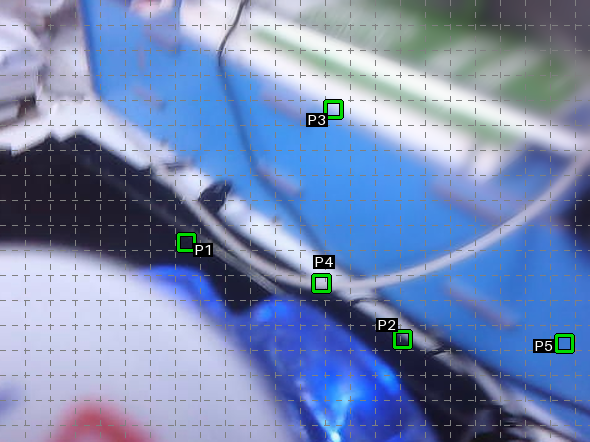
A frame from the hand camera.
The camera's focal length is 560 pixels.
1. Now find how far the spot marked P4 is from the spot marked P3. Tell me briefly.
It comes to 10.5 cm.
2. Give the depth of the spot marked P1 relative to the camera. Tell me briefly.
The depth is 35.8 cm.
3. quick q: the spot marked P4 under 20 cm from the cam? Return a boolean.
false
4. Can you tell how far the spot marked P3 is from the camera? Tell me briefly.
The spot marked P3 sits about 32.9 cm away.
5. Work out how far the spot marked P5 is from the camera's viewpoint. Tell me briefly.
I'd say 28.5 cm.
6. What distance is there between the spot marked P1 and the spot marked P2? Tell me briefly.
14.6 cm
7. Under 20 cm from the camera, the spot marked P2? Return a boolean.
false
